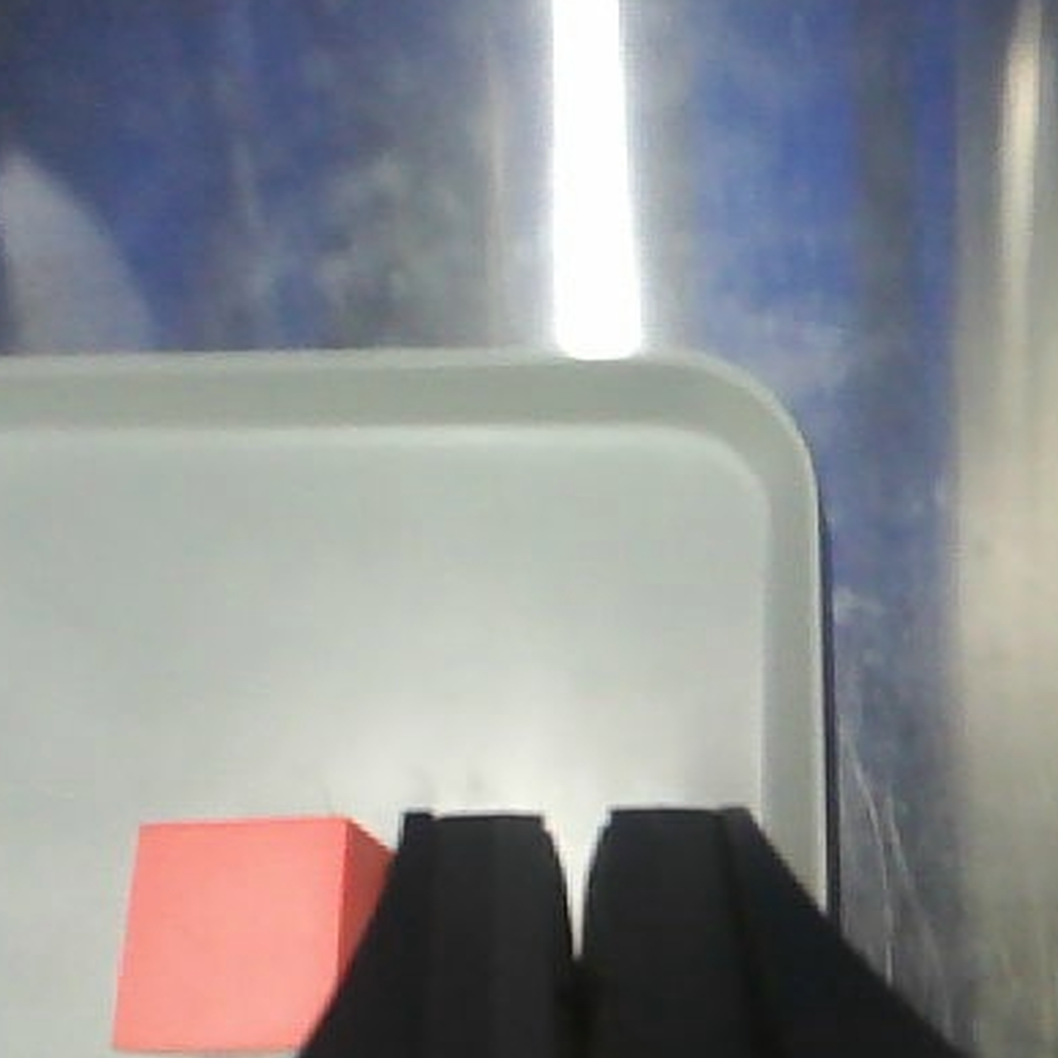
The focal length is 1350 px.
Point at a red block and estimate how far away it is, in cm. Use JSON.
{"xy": [244, 909], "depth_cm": 21.2}
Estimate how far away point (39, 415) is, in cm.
29.6
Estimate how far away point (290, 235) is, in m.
0.321
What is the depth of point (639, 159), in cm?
31.8
